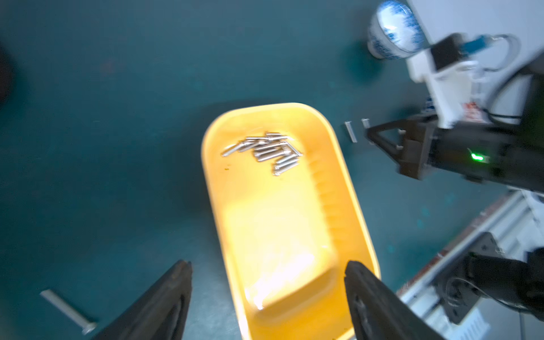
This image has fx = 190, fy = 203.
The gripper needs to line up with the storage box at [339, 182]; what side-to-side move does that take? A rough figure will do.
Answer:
Right by 4 in
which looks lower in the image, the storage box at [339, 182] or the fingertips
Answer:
The fingertips
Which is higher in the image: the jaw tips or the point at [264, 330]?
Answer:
The jaw tips
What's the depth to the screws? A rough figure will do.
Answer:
11 in
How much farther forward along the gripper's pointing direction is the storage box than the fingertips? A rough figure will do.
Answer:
6 in
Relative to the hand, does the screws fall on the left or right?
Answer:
Left
